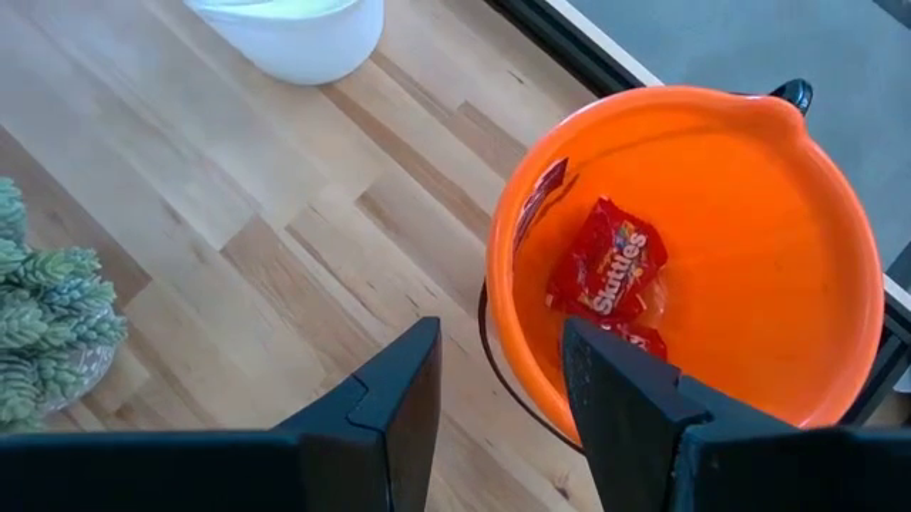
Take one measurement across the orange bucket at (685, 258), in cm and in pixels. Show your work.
Real size ≈ 16.9 cm
Edge pixels: (487, 275), (876, 246)
Size in the image = √((876 − 487)² + (275 − 246)²) = 390 px
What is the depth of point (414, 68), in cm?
34.8
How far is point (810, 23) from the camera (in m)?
1.32
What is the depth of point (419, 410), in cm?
7.6
